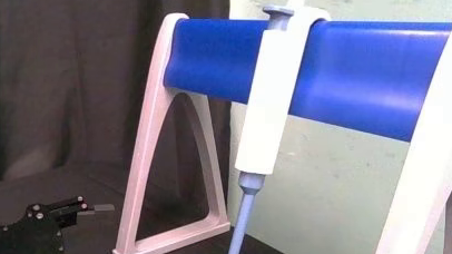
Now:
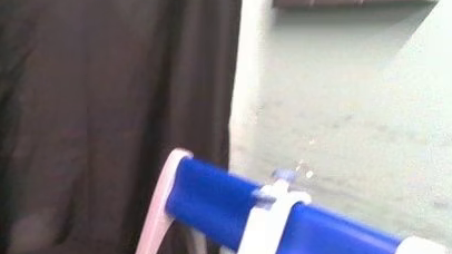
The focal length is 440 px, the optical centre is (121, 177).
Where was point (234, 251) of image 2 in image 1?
[245, 101]
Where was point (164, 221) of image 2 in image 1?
[163, 97]
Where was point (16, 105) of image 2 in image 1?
out of view
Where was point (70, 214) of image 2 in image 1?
[66, 134]
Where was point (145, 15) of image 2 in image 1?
out of view
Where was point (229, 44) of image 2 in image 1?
out of view
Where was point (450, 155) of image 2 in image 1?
out of view
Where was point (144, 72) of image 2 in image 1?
out of view
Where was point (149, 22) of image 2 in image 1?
out of view
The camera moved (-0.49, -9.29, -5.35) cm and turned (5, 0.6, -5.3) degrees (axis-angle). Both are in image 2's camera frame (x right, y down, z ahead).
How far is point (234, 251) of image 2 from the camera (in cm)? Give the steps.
Same point in image 1: (245, 101)
Lens distortion: small
Without the rotation = (245, 101) rotated by (-5, -0.6, 5.3) degrees = (243, 152)
Disparity in y = 152 - 251 = -99 px
Pixels from centre = 152 - 177 = -25 px
Depth = (focal length * move down - pixels from centre * move ahead) / disparity = (440 * (-9.29) - (-25) * (-5.35)) / (-99) = (-4087.6 - 133.75) / (-99) = -4221.35 / (-99) = 42.6 cm
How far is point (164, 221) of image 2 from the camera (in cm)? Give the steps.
Same point in image 1: (163, 97)
Lens distortion: small
Without the rotation = (163, 97) rotated by (-5, -0.6, 5.3) degrees = (163, 140)
Disparity in y = 140 - 221 = -81 px
Pixels from centre = 140 - 177 = -37 px
Depth = (focal length * move down - pixels from centre * move ahead) / disparity = (440 * (-9.29) - (-37) * (-5.35)) / (-81) = (-4087.6 - 197.95) / (-81) = -4285.55 / (-81) = 52.9 cm
